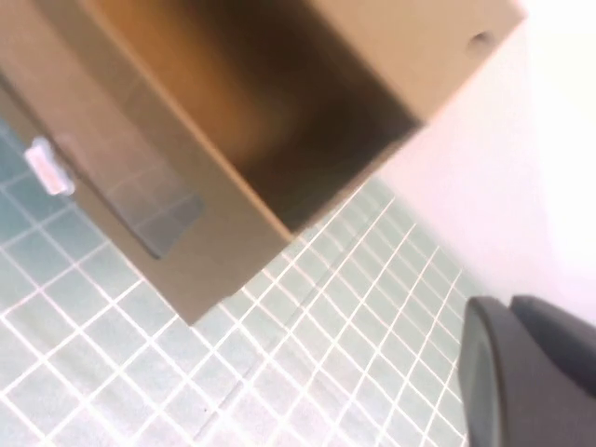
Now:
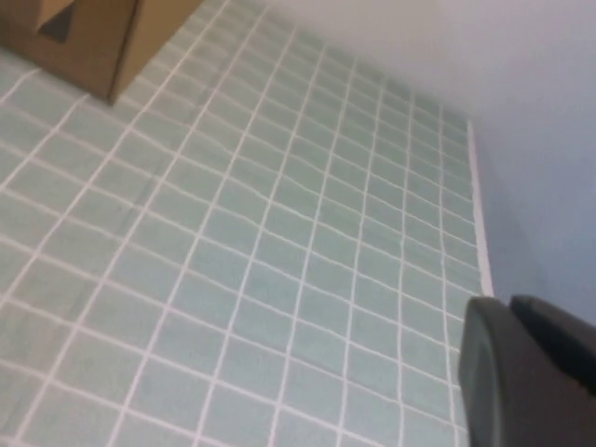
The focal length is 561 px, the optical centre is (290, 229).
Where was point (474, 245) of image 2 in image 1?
out of view
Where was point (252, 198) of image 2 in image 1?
[318, 419]
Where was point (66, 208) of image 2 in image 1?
[162, 401]
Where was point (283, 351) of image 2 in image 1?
out of view
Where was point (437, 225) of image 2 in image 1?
out of view
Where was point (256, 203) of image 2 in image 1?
[320, 425]
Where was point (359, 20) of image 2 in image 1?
[474, 242]
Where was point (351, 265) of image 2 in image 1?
out of view
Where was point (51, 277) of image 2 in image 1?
out of view
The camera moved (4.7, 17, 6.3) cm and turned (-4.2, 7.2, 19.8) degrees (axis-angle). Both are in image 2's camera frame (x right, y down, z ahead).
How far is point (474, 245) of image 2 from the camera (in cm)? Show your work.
In image 1: out of view, so can't triangulate
Depth by eye ≈ 62.3 cm
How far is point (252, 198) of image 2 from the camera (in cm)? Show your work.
In image 1: (318, 419)
Lens distortion: small
Without the rotation = (318, 419) rotated by (4.2, -7.2, -19.8) degrees = (303, 366)
Parallax in y = 366 - 198 = 168 px
Pixels from centre = 366 - 229 = 137 px
Depth = (focal length * move down - pixels from centre * move ahead) / parallax = (561 * 17 - 137 * 6.3) / 168 = (9537 - 863.1) / 168 = 8673.9 / 168 = 51.6 cm
